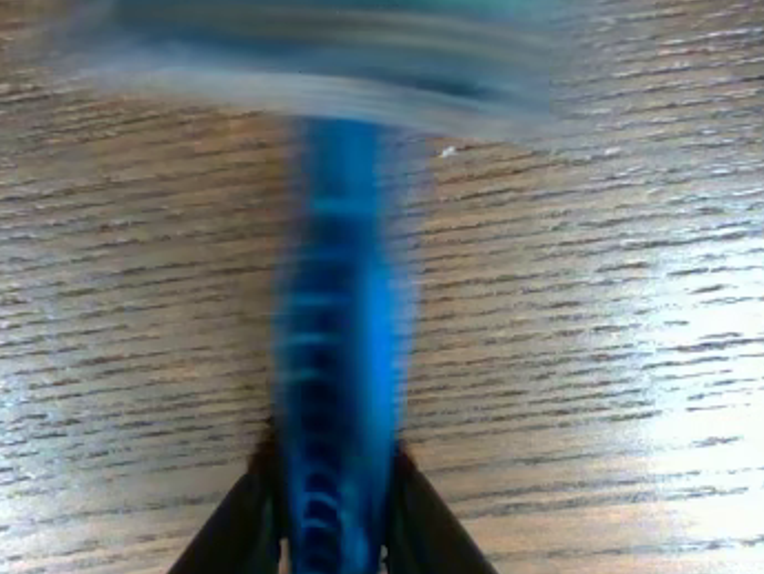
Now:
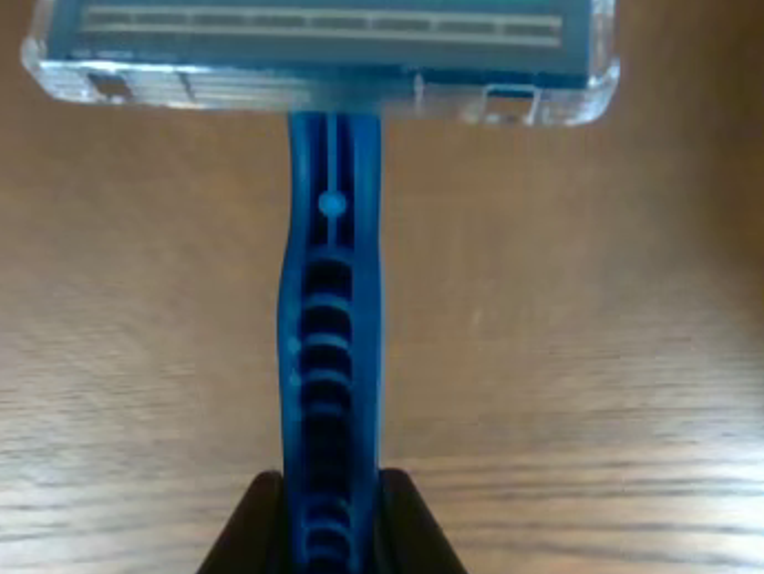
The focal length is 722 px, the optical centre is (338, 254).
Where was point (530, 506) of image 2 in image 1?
[555, 526]
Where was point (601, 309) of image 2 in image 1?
[721, 139]
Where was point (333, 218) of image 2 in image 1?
moved
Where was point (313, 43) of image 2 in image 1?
moved
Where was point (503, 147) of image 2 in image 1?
out of view
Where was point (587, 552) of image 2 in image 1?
out of view
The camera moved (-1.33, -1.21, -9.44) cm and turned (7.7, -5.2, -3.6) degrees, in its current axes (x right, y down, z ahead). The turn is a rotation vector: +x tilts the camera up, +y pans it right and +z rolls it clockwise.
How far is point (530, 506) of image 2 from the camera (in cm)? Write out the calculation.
In image 1: (555, 526)
Lens distortion: small
With the camera's turn undone = (555, 526) rotated by (-7.7, 5.2, 3.6) degrees = (623, 672)
Shift in y = 672 − 506 = 166 px
Pixels from centre = 672 − 254 = 418 px
Depth = (focal length × move down − pixels from centre × move ahead) ÷ shift = (722 × (-1.21) − 418 × (-9.44)) ÷ 166 = (-873.62 − (-3945.92)) ÷ 166 = 3072.3 ÷ 166 = 18.5 cm
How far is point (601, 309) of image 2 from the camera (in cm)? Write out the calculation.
In image 1: (721, 139)
Lens distortion: small
With the camera's turn undone = (721, 139) rotated by (-7.7, 5.2, 3.6) degrees = (809, 261)
Shift in x = 809 − 601 = 208 px
Pixels from centre = 809 − 338 = 471 px
Depth = (focal length × move right − pixels from centre × move ahead) ÷ shift = (722 × (-1.33) − 471 × (-9.44)) ÷ 208 = (-960.26 − (-4446.24)) ÷ 208 = 3485.98 ÷ 208 = 16.8 cm
